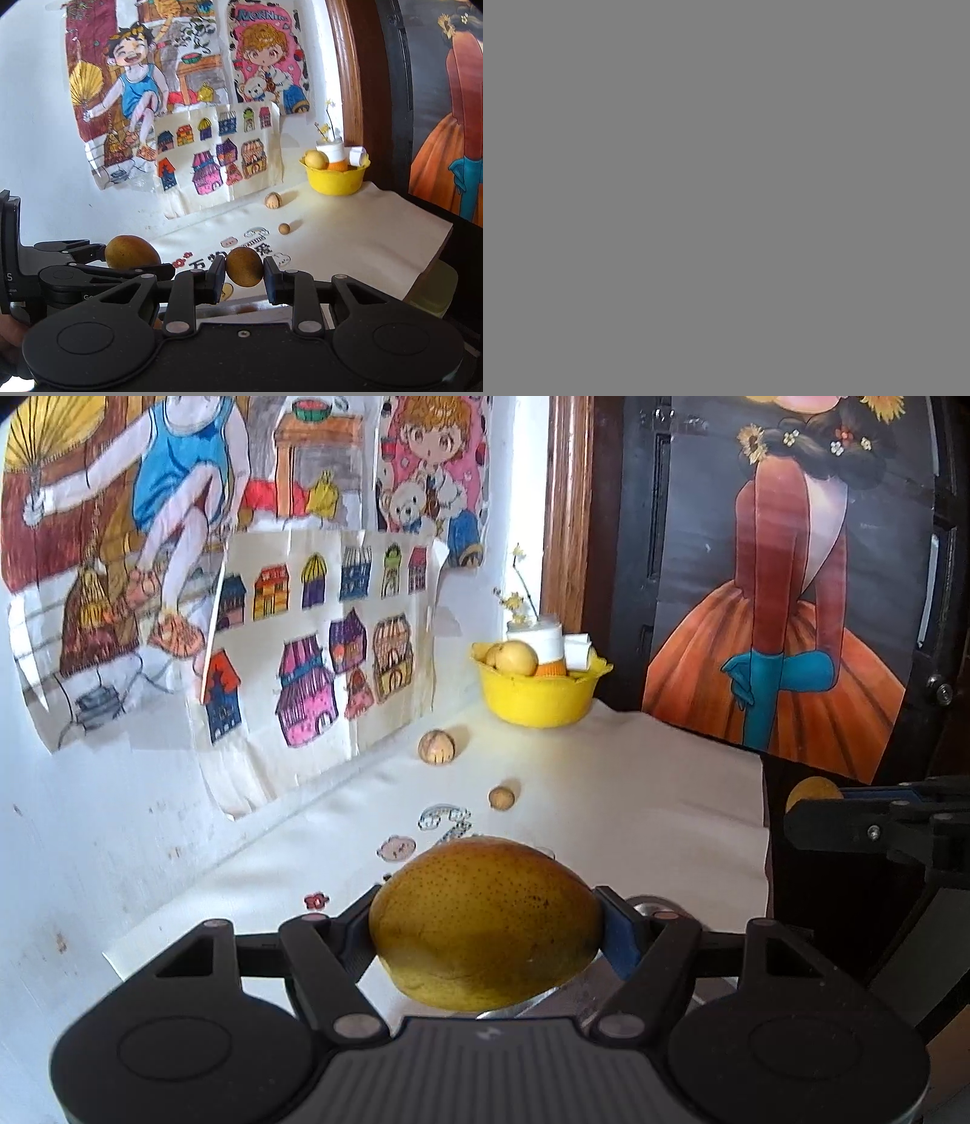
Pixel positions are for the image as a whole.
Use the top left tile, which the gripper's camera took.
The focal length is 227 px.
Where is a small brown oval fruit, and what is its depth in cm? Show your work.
Position in the image: (244, 267)
Edge pixels: (244, 246), (244, 287)
Size in the image = 287 - 246 = 41 px
Real size ≈ 2.5 cm
Depth = focal length · real size / size in the image = 227 · 2.5 / 41 = 13.8 cm
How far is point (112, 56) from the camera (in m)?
0.35
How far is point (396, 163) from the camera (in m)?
0.73
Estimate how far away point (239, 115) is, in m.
0.55
